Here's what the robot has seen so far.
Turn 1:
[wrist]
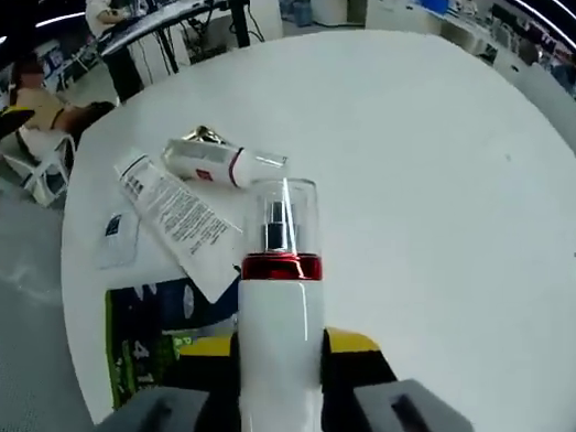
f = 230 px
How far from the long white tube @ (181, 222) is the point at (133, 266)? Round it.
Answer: around 0.07 m
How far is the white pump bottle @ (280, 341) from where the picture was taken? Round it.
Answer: around 0.09 m
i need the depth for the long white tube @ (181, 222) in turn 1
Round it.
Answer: around 0.17 m
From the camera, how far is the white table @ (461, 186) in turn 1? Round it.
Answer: around 0.19 m
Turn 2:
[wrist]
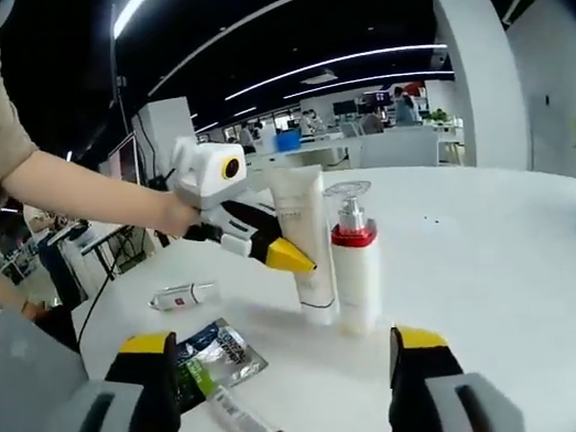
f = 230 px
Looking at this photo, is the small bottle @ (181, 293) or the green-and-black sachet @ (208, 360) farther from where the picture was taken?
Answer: the small bottle
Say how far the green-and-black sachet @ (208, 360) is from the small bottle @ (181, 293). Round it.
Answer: around 0.15 m
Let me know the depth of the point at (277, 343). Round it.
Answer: around 0.25 m
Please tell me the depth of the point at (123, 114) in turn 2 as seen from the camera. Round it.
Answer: around 0.64 m
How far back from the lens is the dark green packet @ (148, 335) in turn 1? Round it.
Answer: around 0.14 m
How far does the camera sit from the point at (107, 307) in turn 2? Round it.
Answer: around 0.38 m
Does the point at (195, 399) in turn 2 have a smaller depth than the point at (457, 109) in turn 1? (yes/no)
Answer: yes
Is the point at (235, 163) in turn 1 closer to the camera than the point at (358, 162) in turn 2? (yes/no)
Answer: yes
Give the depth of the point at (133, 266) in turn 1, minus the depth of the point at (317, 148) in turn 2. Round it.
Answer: -2.46 m
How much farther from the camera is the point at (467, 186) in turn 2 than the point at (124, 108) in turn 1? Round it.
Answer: 0.24 m
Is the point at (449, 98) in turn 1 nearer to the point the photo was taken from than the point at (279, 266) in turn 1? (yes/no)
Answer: no
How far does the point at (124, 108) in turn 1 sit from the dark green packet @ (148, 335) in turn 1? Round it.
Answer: around 0.41 m
